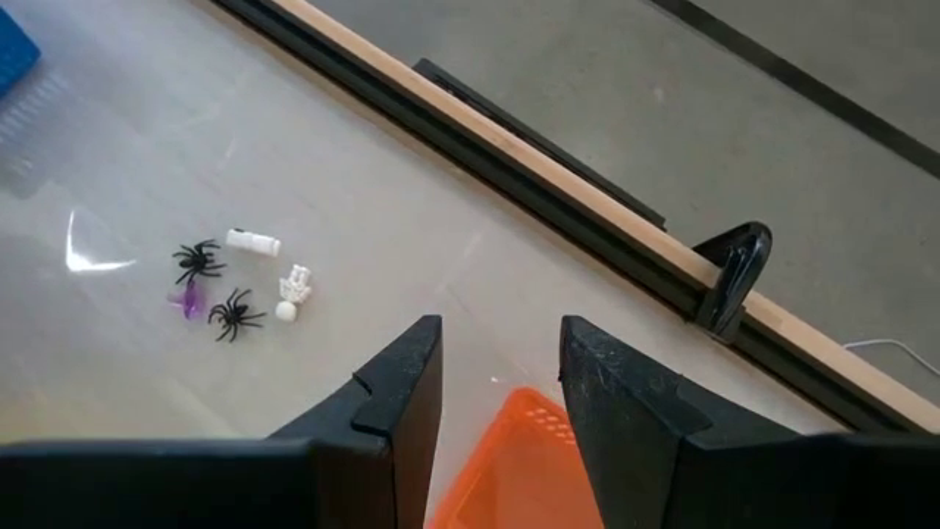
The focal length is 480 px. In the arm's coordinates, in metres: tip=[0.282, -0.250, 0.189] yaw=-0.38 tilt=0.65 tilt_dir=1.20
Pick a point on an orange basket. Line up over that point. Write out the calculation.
Orange basket: pixel (520, 487)
Going straight down, the gripper lands at: (487, 381)
Offset right in the picture ≈ 0.019 m
Offset up in the picture ≈ -0.060 m
Picture right, in the arm's axes = (cos(yaw), sin(yaw)) = (cos(-0.38), sin(-0.38)) = (0.929, -0.371)
Picture up, in the arm's axes = (-sin(yaw), cos(yaw)) = (0.371, 0.929)
Move = offset right × picture right + offset up × picture up = 0.019 × (0.929, -0.371) + (-0.060) × (0.371, 0.929) = (-0.005, -0.063) m
New position = tip + move = (0.282, -0.250) + (-0.005, -0.063) = (0.277, -0.313) m
Length of the move = √((-0.005)² + (-0.063)²) = 0.063 m
Lined up before the move (within 0.02 m)? 0.063 ≥ 0.02, so no
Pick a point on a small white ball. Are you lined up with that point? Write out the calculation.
Small white ball: pixel (285, 310)
Going straight down, the gripper lands at: (487, 381)
Offset right in the picture ≈ -0.125 m
Offset up in the picture ≈ 0.041 m
Picture right, in the arm's axes = (cos(yaw), sin(yaw)) = (cos(-0.38), sin(-0.38)) = (0.929, -0.371)
Picture up, in the arm's axes = (-sin(yaw), cos(yaw)) = (0.371, 0.929)
Move = offset right × picture right + offset up × picture up = -0.125 × (0.929, -0.371) + 0.041 × (0.371, 0.929) = (-0.101, 0.084) m
New position = tip + move = (0.282, -0.250) + (-0.101, 0.084) = (0.181, -0.166) m
Length of the move = √((-0.101)² + 0.084²) = 0.131 m
Lined up (within 0.02 m)? 0.131 ≥ 0.02, so no
